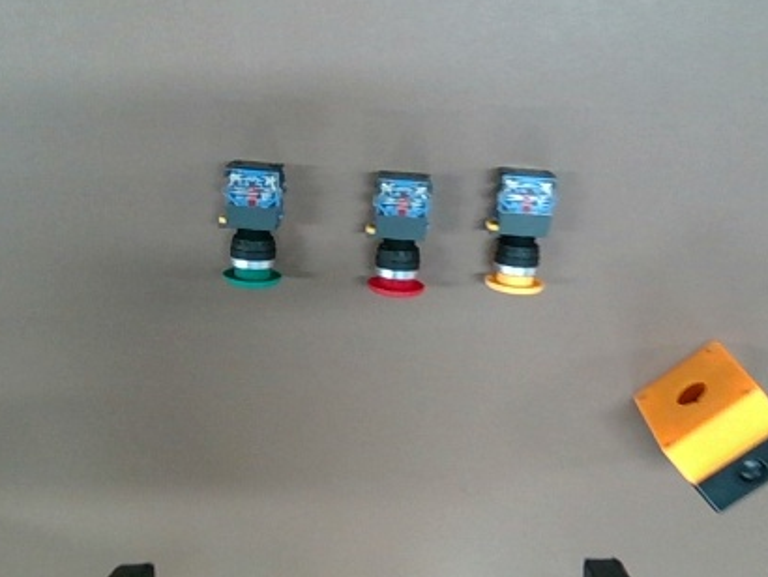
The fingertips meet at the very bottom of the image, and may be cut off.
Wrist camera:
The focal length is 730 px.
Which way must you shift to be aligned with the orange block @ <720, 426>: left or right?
Right for the orange block @ <720, 426>.
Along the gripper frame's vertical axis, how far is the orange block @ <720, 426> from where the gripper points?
Go 4.6 cm down.
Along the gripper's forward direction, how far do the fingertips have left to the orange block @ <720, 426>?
Still 28.3 cm.
